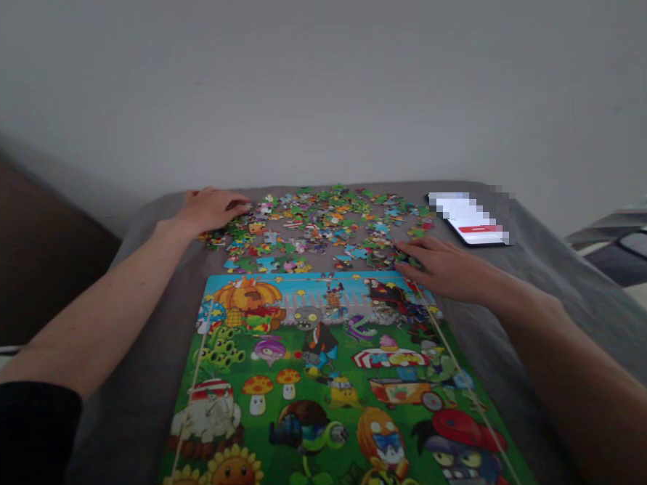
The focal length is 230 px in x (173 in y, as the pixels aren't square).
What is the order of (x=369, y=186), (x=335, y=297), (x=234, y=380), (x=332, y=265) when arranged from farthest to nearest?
(x=369, y=186) > (x=332, y=265) > (x=335, y=297) > (x=234, y=380)

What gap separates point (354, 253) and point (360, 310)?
0.111 m

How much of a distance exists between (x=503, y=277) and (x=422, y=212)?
9.07 inches

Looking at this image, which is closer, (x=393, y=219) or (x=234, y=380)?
(x=234, y=380)

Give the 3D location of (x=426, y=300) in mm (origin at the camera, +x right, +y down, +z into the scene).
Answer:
(127, 97, 324)

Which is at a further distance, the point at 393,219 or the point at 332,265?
the point at 393,219

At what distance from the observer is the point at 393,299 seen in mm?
321

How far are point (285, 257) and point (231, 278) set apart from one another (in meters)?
0.088

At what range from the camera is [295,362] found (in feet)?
0.819

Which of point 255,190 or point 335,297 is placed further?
point 255,190

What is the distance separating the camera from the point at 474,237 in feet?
1.326

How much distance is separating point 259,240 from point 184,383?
242 millimetres

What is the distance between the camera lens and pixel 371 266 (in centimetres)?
35.4

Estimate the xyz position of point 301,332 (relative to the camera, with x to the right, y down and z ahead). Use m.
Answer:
(-0.027, 0.140, 0.273)

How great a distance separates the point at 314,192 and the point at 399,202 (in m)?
0.160

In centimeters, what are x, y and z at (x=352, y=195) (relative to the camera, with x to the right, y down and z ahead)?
(5.2, -12.1, 46.3)

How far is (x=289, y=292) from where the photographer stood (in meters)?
0.308

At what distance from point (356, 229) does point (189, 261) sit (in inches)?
10.72

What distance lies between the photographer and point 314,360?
25.4cm

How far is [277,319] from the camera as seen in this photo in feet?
0.916

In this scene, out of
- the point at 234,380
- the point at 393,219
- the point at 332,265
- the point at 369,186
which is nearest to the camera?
the point at 234,380

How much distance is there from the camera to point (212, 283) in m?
0.300

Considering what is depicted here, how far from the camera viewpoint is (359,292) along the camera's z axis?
32.2 cm
